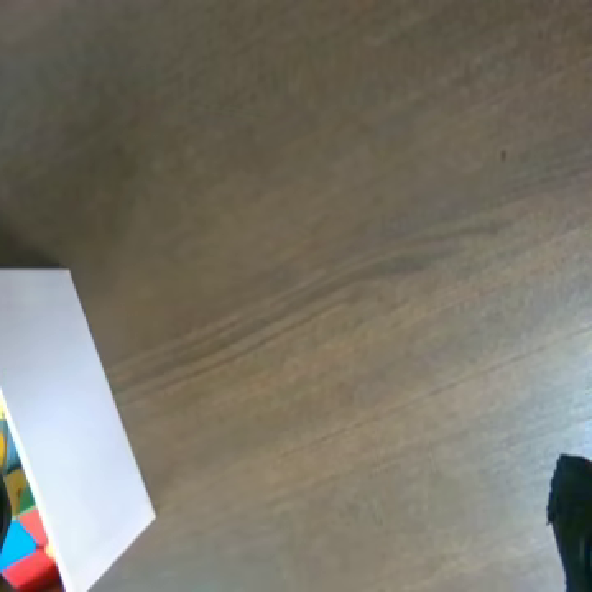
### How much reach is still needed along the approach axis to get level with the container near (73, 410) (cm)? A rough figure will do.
It's 19 centimetres.

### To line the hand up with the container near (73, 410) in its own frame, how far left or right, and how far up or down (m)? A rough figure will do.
It's 0.12 metres left and 0.13 metres down in the gripper's frame.

